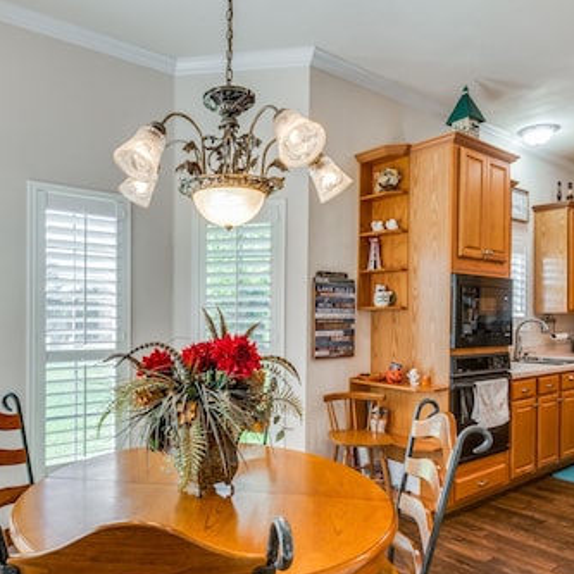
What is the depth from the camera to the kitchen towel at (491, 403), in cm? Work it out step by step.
Edge pixels: (490, 379), (490, 428)
Physical span across the line of sight ~ 35.2 cm
Apparent span = 428 - 379 = 49 px
Focal length ~ 500 px
Depth = focal length * physical span / apparent span = 500 * 35.2 / 49 = 359.2 cm
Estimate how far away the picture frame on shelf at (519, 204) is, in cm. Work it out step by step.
Edge pixels: (519, 187), (519, 222)
Physical span across the line of sight ~ 34.5 cm
Apparent span = 222 - 187 = 35 px
Depth = focal length * physical span / apparent span = 500 * 34.5 / 35 = 492.9 cm
